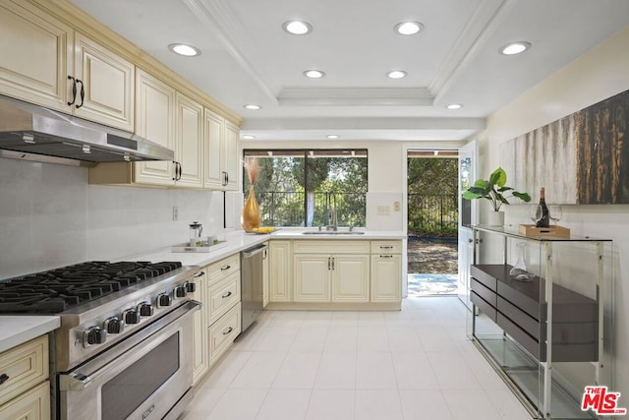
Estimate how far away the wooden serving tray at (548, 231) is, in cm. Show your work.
Endpoints: (518, 230), (570, 232)
Physical size ≈ 31.9 cm
Apparent size = √((570 − 518)² + (232 − 230)²) = 52 px
Focal length ≈ 360 px
Distance from the camera = focal length × physical size / apparent size = 360 × 31.9 / 52 = 220.8 cm
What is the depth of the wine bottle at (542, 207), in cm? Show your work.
Endpoints: (544, 187), (540, 227)
Physical size ≈ 26.1 cm
Apparent size = √((544 − 540)² + (227 − 187)²) = 40 px
Distance from the camera = focal length × physical size / apparent size = 360 × 26.1 / 40 = 234.9 cm
